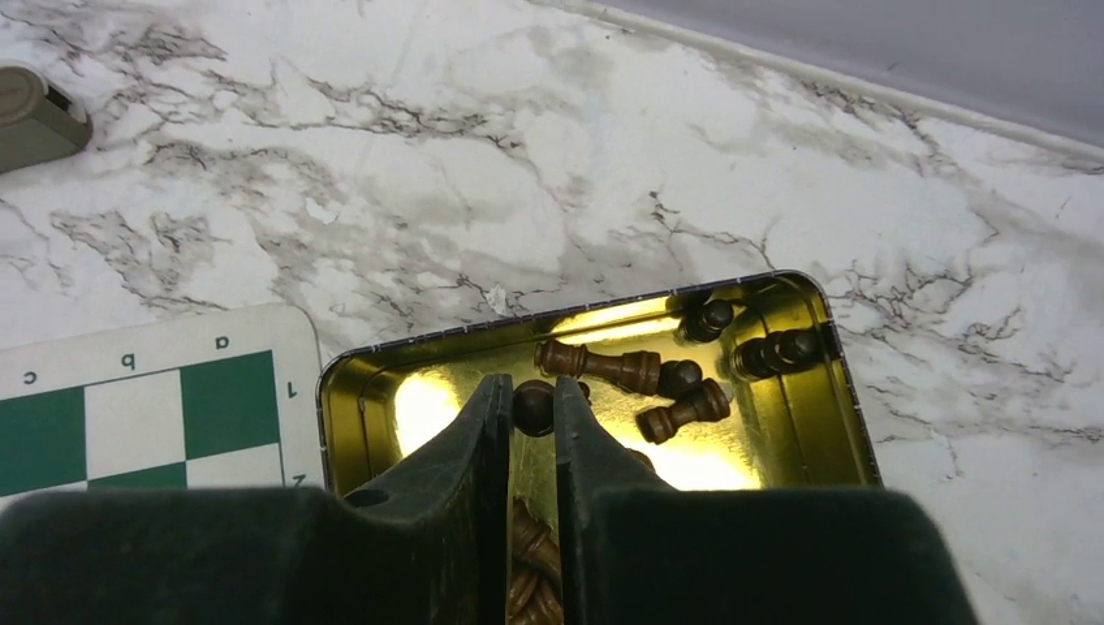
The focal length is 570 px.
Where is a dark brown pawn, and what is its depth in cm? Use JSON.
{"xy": [703, 404], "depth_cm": 21.6}
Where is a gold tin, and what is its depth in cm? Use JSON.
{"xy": [792, 442], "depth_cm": 22.6}
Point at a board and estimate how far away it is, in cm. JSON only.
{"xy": [167, 404], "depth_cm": 22.3}
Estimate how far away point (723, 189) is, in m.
0.25
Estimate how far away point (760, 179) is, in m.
0.26
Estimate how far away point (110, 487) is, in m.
0.22
